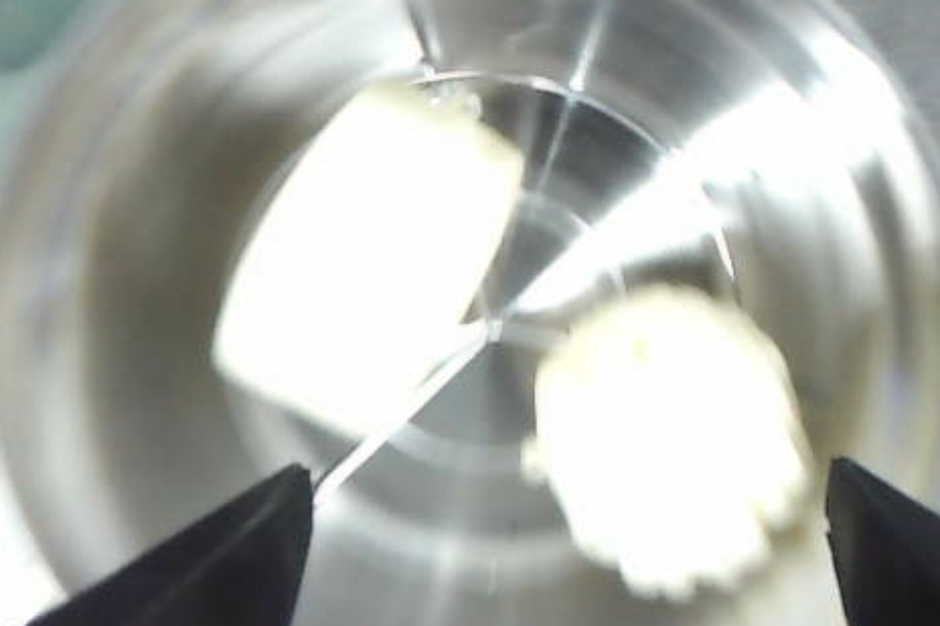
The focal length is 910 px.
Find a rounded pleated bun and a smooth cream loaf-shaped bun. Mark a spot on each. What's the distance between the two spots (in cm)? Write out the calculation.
Rounded pleated bun: pixel (677, 440), depth ≈ 16.6 cm
Smooth cream loaf-shaped bun: pixel (365, 260), depth ≈ 15.3 cm
Gap across the image ≈ 6.3 cm
Depth gap = 16.6 − 15.3 = 1.3 cm
Straight-line distance = √(gap across the image² + depth gap²) = √(6.3² + 1.3²) = 6.4 cm
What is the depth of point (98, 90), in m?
0.138
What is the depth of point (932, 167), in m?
0.145
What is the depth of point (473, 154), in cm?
16.3
